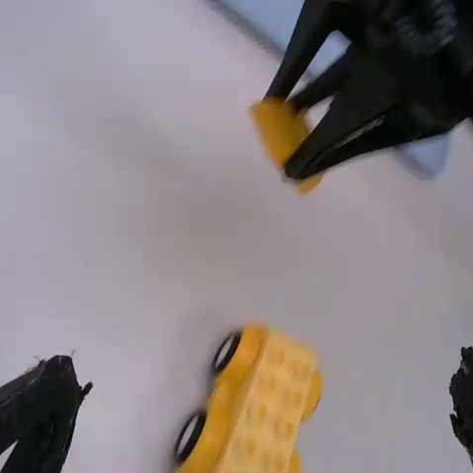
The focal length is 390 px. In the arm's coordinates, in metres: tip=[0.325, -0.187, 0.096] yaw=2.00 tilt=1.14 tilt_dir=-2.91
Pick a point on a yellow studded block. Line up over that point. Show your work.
Yellow studded block: at (283, 127)
Going straight down, the gripper lands at: (157, 453)
Gap right in the image: about 0.018 m
Gap up in the image: about 0.131 m
Image right, in the arm's axes = (cos(yaw), sin(yaw)) = (cos(2.00), sin(2.00)) = (-0.416, 0.909)
Image up, in the arm's axes = (-sin(yaw), cos(yaw)) = (-0.909, -0.416)
Move = gap right * image right + gap up * image up = 0.018 * (-0.416, 0.909) + 0.131 * (-0.909, -0.416) = (-0.127, -0.038) m
Goal = tip + move = (0.325, -0.187) + (-0.127, -0.038) = (0.198, -0.225) m
Length of the move = sqrt((-0.127)^2 + (-0.038)^2) = 0.133 m
Lined up before moving (within 0.02 m)? 0.133 >= 0.02, so no
